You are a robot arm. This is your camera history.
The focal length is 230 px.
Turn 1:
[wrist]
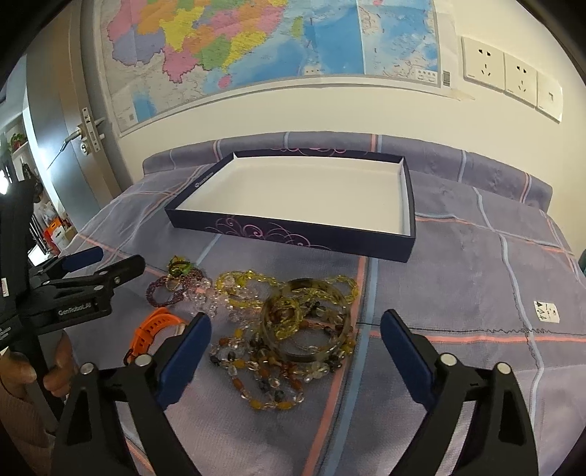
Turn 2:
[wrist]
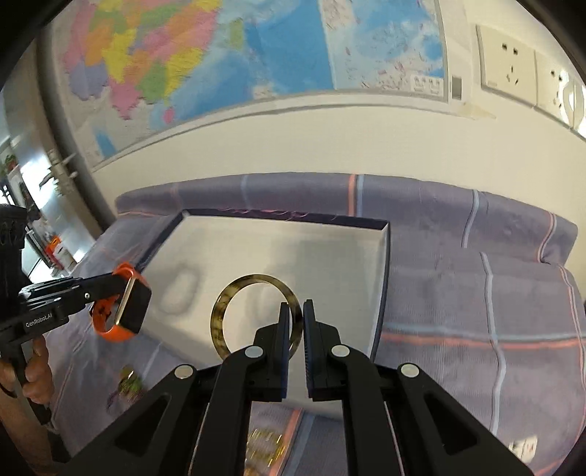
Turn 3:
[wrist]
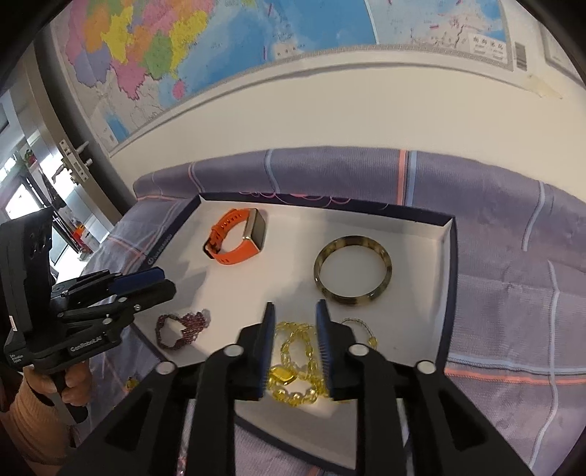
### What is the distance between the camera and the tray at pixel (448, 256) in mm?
roughly 139 mm

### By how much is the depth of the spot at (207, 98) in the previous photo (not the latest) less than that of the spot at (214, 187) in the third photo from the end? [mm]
80 mm

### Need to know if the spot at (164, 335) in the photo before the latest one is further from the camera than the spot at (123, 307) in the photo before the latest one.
yes

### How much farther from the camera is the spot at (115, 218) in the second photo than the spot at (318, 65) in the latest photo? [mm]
478 mm

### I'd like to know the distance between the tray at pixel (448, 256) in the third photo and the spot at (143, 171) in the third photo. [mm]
roughly 648 mm

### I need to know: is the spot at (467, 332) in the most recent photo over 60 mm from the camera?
yes

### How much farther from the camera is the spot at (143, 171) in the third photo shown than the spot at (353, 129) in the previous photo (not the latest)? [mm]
231 mm

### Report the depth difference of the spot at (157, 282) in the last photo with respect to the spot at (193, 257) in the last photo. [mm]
roughly -81 mm

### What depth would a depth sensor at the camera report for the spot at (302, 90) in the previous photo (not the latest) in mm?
roughly 218 mm

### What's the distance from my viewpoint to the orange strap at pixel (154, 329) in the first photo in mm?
roughly 162 mm

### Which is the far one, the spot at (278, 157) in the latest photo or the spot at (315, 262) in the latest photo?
the spot at (278, 157) in the latest photo

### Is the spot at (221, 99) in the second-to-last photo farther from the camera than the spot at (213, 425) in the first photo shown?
yes

